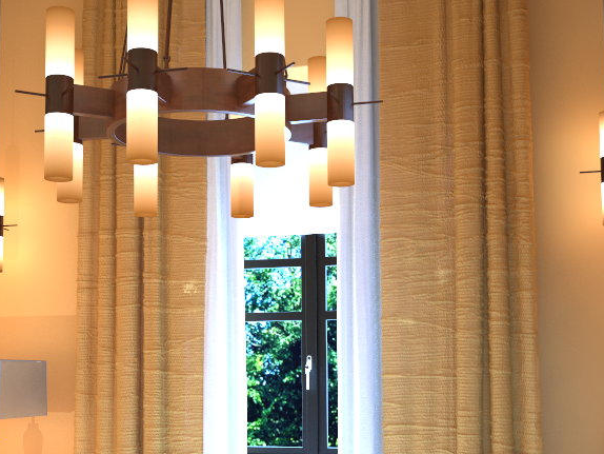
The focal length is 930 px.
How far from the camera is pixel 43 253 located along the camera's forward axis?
532cm

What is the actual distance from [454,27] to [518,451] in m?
2.09

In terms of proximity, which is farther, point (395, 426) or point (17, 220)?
point (17, 220)

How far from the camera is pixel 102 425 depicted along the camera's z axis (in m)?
4.84

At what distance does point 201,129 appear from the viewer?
344 centimetres

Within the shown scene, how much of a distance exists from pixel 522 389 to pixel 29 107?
10.5 feet

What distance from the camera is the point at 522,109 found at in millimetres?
4597

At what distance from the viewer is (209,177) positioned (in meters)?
4.99

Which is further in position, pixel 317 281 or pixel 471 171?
pixel 317 281

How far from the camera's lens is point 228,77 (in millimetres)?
2882

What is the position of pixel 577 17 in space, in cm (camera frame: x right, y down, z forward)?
(136, -103, 481)

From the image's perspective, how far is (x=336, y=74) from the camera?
119 inches

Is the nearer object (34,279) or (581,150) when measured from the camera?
(581,150)

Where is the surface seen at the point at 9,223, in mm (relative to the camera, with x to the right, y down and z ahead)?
(-1707, -20, 5405)

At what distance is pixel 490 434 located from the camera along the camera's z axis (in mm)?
4443

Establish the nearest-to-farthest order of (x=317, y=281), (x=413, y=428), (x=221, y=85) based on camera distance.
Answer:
1. (x=221, y=85)
2. (x=413, y=428)
3. (x=317, y=281)

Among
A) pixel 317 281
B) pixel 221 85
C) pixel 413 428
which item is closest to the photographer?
pixel 221 85

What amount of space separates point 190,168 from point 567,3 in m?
2.08

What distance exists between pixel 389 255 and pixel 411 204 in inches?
10.8

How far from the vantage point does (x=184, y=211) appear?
498cm

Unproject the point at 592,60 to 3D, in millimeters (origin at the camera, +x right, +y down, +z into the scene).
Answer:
(1432, -813, 4758)

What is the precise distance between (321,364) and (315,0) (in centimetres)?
197

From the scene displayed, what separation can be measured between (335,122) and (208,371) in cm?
219
